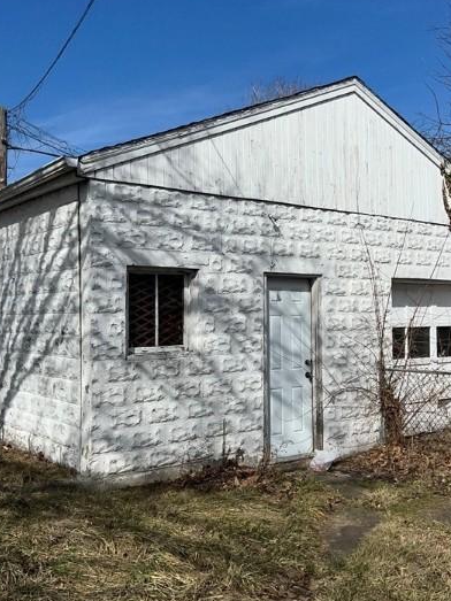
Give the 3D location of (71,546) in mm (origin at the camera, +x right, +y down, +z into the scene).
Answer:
(-1122, 1798, 4601)

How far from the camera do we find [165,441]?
21.8 ft

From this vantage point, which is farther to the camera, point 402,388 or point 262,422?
point 402,388

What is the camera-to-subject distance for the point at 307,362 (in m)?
8.09

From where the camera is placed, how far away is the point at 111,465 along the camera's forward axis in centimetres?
623

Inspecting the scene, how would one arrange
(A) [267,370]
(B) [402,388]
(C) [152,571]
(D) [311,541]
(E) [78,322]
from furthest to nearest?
(B) [402,388] > (A) [267,370] > (E) [78,322] > (D) [311,541] > (C) [152,571]

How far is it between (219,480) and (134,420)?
1.17m

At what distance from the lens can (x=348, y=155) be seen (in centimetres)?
865

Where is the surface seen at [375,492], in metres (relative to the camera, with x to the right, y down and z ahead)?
(1.56, 1.99, 6.55)

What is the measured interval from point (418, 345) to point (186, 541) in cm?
590

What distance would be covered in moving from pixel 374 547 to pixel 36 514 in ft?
9.13

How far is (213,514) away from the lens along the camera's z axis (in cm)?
561

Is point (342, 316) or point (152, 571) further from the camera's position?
point (342, 316)

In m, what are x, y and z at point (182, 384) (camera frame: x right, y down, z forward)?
(-0.47, 0.91, 6.79)

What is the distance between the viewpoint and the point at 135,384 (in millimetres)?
6432

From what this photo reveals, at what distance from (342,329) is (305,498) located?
2695 millimetres

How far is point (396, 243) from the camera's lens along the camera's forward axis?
30.2 feet

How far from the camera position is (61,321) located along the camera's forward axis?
6757 mm

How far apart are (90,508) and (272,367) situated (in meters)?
2.96

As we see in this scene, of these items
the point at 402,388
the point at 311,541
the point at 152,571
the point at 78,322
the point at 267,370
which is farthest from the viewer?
the point at 402,388

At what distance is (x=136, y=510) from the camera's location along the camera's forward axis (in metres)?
5.54

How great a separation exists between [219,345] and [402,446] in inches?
128

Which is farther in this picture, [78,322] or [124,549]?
[78,322]
